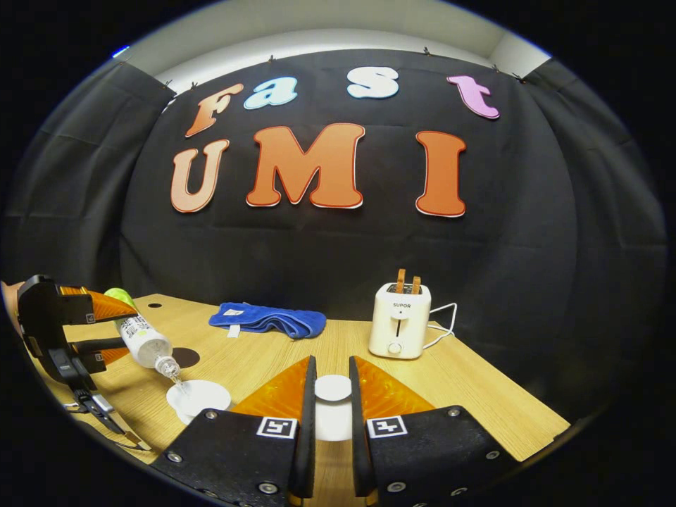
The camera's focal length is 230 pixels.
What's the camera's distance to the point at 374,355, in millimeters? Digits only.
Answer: 455
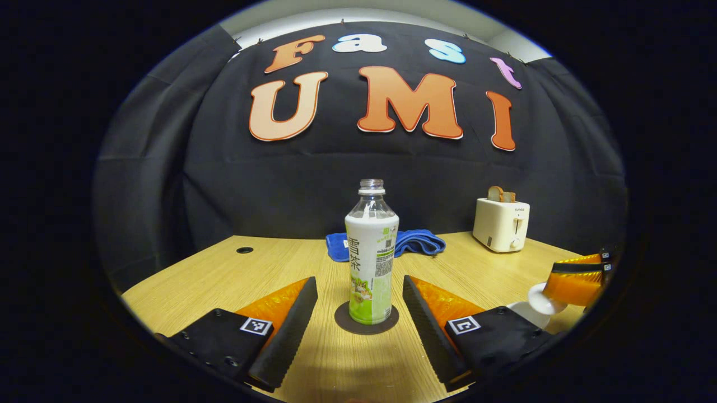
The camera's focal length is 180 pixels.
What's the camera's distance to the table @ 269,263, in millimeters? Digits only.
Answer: 363
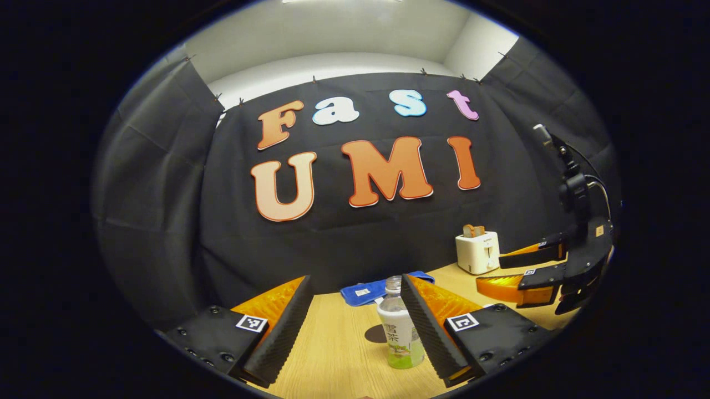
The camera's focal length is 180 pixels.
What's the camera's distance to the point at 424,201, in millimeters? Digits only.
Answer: 692
